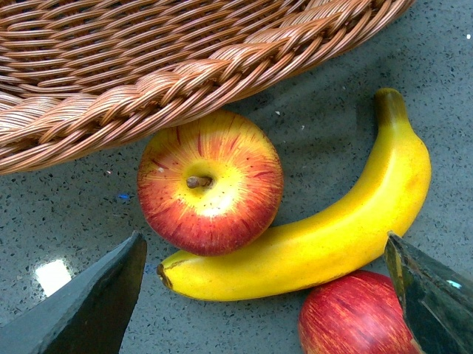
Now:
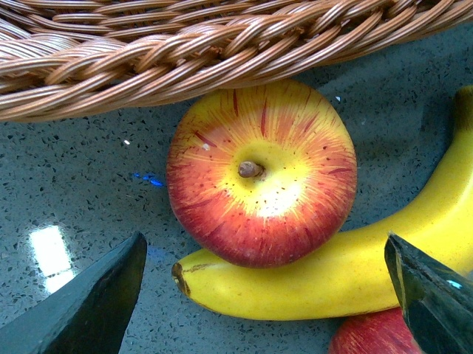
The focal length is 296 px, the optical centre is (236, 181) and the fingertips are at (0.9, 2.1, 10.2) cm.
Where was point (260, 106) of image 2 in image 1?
[195, 135]
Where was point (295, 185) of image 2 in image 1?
[231, 189]
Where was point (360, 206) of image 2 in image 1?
[310, 198]
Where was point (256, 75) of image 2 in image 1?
[184, 116]
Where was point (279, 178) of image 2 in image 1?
[220, 185]
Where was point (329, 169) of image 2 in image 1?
[254, 174]
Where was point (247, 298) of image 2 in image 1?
[217, 283]
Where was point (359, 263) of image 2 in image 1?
[305, 244]
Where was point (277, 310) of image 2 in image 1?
[243, 290]
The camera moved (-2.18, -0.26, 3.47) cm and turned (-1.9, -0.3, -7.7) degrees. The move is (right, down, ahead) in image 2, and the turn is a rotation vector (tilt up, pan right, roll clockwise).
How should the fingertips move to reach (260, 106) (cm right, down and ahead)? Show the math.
Match in image 1: (195, 135)
Lens distortion: small
Corrected for the turn = (195, 135) rotated by (1.9, 0.3, 7.7) degrees = (204, 120)
Parallax in x = 204 − 260 = -56 px
Pixels from centre = 204 − 236 = -32 px
Depth = (focal length × move right − pixels from centre × move ahead) / parallax = (296 × (-2.18) − (-32) × 3.47) / (-56) = (-645.28 − (-111.04)) / (-56) = -534.24 / (-56) = 9.5 cm
Right of the camera = (x − centre x) × depth / focal length = (260 − 236) × 9.5 / 296 = 0.8 cm
Down from the camera = (y − centre y) × depth / focal length = (106 − 181) × 9.5 / 296 = -2.4 cm
Offset = (right, down, depth) − fingertips = (0.8, -2.4, 9.5) − (0.9, 2.1, 10.2) = (-0.1, -4.5, -0.7) cm
Is that point where the fingertips would close? no
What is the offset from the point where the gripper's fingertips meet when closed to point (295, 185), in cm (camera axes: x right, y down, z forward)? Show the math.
Match in image 1: (231, 189)
Lens distortion: small
Corrected for the turn = (231, 189) rotated by (1.9, 0.3, 7.7) degrees = (232, 179)
Parallax in x = 232 − 295 = -63 px
Pixels from centre = 232 − 236 = -4 px
Depth = (focal length × move right − pixels from centre × move ahead) / parallax = (296 × (-2.18) − (-4) × 3.47) / (-63) = (-645.28 − (-13.88)) / (-63) = -631.4 / (-63) = 10.0 cm
Right of the camera = (x − centre x) × depth / focal length = (295 − 236) × 10.0 / 296 = 2.0 cm
Down from the camera = (y − centre y) × depth / focal length = (185 − 181) × 10.0 / 296 = 0.1 cm
Offset = (right, down, depth) − fingertips = (2.0, 0.1, 10.0) − (0.9, 2.1, 10.2) = (1.1, -2.0, -0.2) cm
Is that point where the fingertips would close? no
